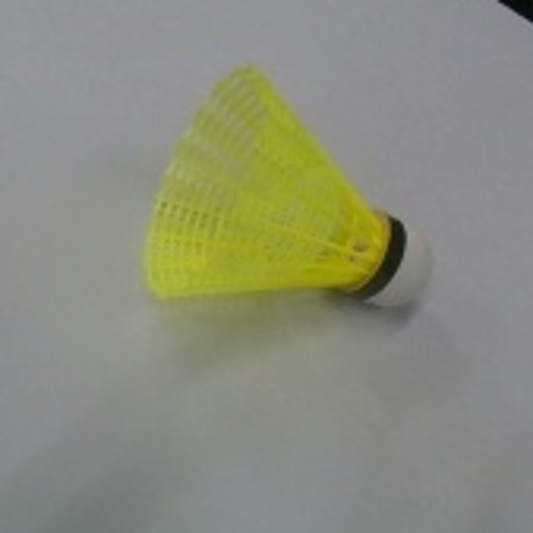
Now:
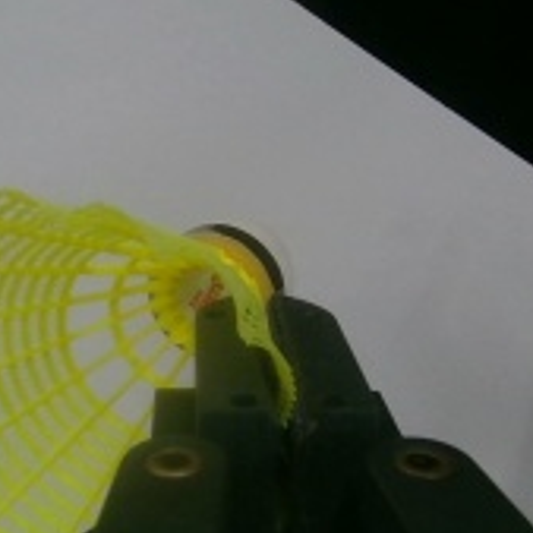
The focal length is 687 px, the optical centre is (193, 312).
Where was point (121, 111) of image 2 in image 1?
hidden
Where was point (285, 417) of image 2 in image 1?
on the gripper
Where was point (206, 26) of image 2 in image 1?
[374, 7]
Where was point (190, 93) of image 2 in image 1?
[356, 74]
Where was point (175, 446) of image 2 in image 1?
on the gripper
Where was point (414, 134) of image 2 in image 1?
out of view
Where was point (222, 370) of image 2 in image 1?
on the gripper
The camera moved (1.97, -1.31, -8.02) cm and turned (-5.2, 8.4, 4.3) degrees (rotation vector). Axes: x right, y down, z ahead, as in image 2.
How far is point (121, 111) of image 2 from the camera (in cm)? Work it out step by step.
In image 1: hidden, so can't triangulate
Depth ≈ 34.5 cm
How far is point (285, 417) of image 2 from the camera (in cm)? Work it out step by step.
In image 1: it moves with the camera, so can't triangulate
Depth ≈ 8.6 cm
